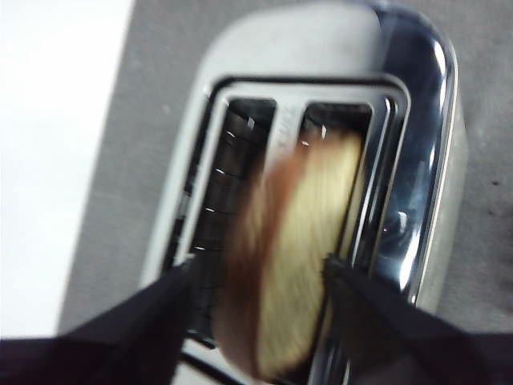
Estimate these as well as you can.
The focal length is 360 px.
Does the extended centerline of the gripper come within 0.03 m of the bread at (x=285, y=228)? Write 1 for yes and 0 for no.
1
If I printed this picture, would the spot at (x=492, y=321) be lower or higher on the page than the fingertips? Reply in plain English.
The spot at (x=492, y=321) is lower in the picture.
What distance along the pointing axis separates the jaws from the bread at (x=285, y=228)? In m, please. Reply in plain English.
The gripper's remaining advance to be level with the bread at (x=285, y=228) is 0.043 m.
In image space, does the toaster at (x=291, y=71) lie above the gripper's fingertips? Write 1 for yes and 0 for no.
1.
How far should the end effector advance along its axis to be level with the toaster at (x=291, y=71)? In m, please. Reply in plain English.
Moving straight along its axis, the tool tip reaches the level of the toaster at (x=291, y=71) after 0.106 m.
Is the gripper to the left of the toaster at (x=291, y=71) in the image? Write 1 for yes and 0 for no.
1
